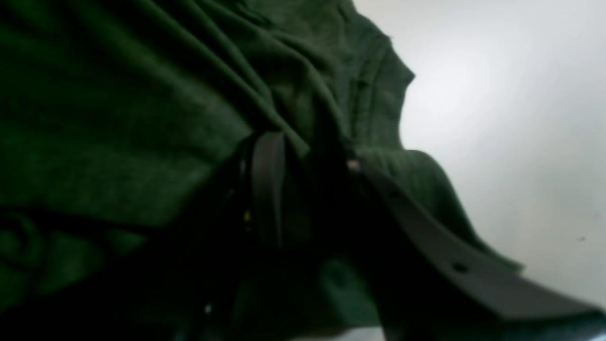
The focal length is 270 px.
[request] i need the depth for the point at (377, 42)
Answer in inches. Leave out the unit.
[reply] 5.2
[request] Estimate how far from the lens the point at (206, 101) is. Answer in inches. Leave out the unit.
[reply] 4.4
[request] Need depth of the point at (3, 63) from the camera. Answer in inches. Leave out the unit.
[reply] 4.1
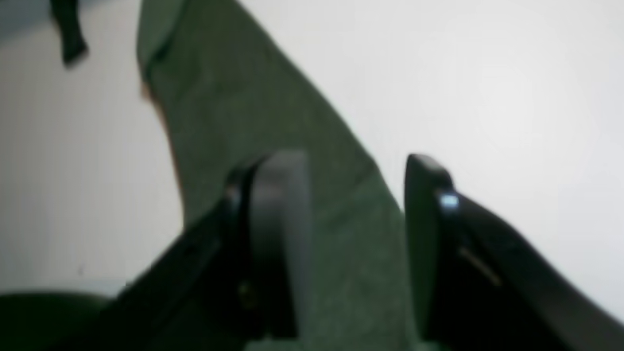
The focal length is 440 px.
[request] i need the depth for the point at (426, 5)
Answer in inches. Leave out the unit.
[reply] 11.6
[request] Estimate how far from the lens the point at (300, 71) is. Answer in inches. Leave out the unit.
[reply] 12.4
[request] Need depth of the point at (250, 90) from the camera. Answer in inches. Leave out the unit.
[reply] 12.8
